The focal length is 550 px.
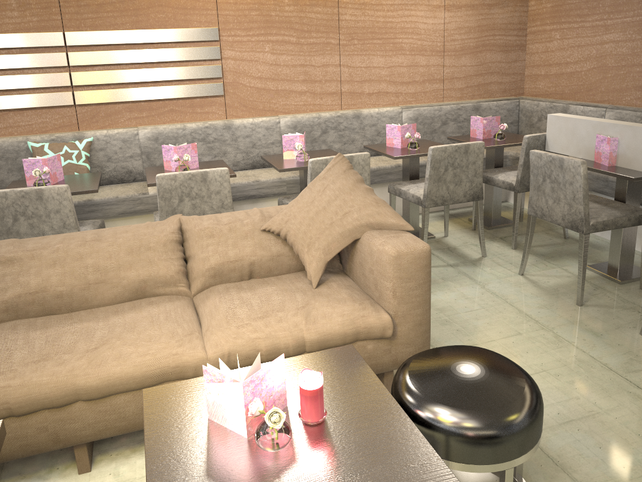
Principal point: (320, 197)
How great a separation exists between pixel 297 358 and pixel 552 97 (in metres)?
3.98

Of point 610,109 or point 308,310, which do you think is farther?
point 610,109

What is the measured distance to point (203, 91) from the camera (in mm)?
4226

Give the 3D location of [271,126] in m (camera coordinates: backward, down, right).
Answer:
(-4.30, -0.55, -0.39)

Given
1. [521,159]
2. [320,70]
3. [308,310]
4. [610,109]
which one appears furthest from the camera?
[320,70]

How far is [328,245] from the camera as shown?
226 centimetres

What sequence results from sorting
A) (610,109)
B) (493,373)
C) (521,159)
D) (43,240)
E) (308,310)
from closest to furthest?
(493,373) → (308,310) → (43,240) → (521,159) → (610,109)

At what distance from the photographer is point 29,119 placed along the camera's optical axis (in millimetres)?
3903

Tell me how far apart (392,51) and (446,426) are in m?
3.72

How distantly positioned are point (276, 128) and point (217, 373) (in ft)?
10.1

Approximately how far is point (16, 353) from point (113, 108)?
255 cm

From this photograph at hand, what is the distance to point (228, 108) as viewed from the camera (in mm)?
4335

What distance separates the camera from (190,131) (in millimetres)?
4105

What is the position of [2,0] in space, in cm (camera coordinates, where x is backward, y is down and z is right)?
(-369, -131, -212)

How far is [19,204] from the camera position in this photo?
2659 mm

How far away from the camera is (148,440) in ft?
4.58

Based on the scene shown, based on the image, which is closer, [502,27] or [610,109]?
[610,109]

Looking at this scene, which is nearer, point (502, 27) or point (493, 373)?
point (493, 373)

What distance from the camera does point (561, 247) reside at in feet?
12.1

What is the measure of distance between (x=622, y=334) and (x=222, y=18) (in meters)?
3.32

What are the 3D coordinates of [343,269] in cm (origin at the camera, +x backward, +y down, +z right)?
(-249, 32, 10)

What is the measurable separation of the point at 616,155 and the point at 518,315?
1.06 m

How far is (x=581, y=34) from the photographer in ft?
14.6
